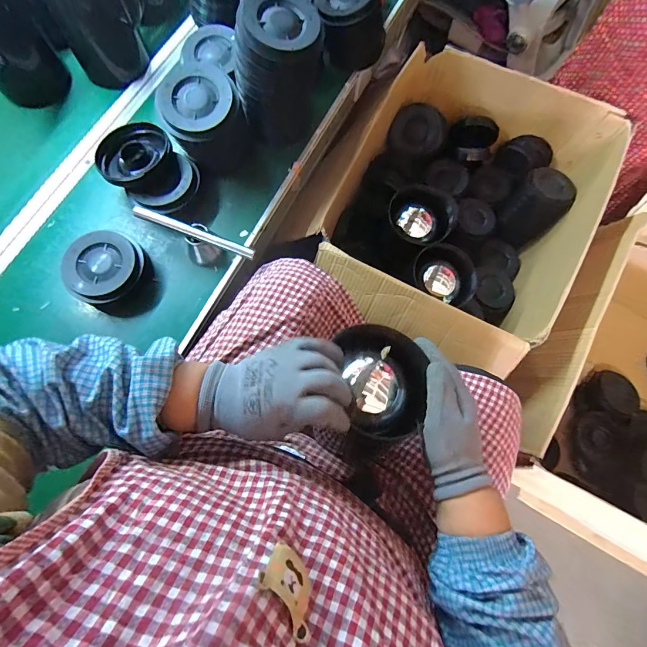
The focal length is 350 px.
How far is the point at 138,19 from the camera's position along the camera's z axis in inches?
25.95

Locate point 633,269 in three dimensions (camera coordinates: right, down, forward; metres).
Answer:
(0.811, -0.140, 0.923)

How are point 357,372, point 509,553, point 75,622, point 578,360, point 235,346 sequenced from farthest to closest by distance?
point 578,360 > point 235,346 > point 357,372 > point 509,553 > point 75,622

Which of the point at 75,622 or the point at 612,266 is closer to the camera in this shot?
the point at 75,622

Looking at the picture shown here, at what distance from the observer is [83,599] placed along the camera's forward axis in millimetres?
180

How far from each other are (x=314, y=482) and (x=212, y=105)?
0.548 m

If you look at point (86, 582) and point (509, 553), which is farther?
point (509, 553)

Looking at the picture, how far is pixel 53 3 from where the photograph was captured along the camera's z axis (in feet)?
1.971

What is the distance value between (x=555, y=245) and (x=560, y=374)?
35.4cm

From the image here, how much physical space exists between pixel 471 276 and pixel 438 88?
0.522 metres

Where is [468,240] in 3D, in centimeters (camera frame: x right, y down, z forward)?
(35.5, -20.4, 86.6)

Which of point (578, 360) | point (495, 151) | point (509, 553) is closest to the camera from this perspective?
point (509, 553)

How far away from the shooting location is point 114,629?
174 millimetres

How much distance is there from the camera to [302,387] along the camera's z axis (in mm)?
308

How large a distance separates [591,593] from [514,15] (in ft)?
6.262

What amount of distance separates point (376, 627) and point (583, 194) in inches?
38.98

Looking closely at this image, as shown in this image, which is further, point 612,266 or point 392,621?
point 612,266

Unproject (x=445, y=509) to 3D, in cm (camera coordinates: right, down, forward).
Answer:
(11.6, 17.8, 33.6)

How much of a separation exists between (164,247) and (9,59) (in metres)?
0.442

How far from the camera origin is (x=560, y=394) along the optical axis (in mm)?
627

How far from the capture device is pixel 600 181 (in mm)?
784

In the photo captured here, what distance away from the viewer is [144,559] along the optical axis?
20.5 centimetres

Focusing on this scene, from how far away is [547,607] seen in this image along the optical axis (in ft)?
0.944
